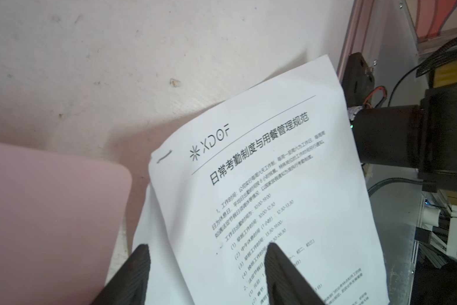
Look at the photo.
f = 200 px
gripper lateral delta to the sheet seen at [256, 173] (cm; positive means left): -4.6
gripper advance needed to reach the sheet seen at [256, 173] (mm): 79
